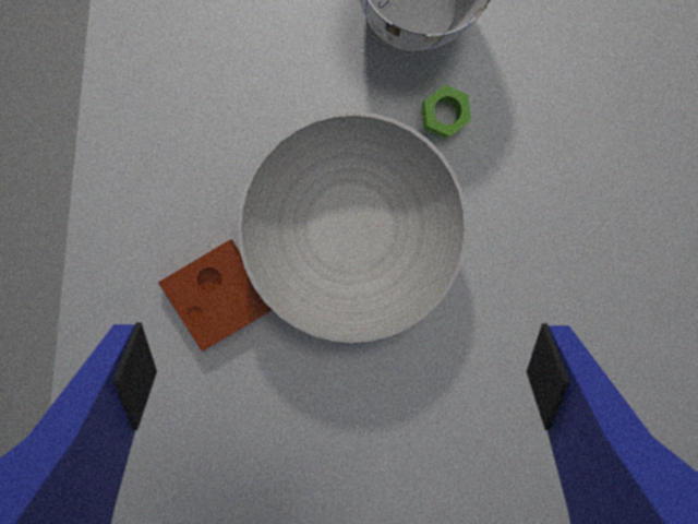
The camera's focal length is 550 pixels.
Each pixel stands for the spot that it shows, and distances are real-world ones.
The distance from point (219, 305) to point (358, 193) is 6.3in.
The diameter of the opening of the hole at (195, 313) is 0.5in.
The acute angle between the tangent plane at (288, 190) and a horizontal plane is 44 degrees.
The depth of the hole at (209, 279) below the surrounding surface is 0.4in.
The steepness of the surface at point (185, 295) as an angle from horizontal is 0 degrees.
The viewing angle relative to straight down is 6 degrees.
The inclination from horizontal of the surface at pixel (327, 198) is 1 degree.
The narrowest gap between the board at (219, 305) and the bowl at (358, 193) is 0.9in.
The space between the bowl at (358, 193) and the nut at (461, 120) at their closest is 1.3in.
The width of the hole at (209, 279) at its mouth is 0.9in.
